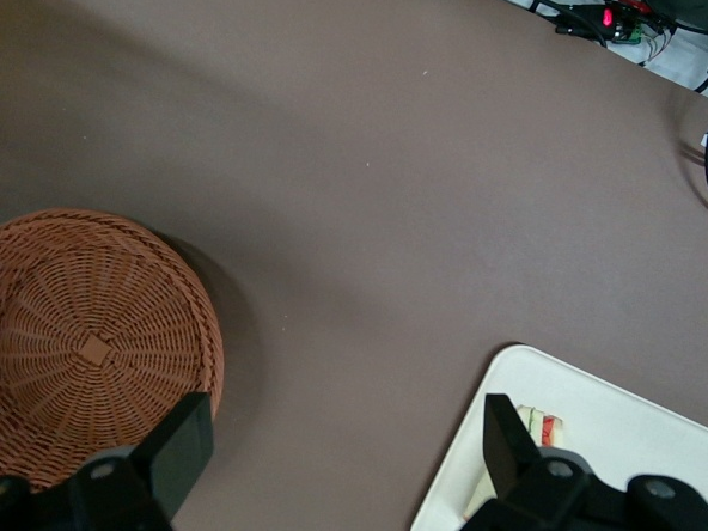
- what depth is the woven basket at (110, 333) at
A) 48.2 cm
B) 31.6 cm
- A
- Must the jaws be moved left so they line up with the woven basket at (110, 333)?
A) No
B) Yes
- B
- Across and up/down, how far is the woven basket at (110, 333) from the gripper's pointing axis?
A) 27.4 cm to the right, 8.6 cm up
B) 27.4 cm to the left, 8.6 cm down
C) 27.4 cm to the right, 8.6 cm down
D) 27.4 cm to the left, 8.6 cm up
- B
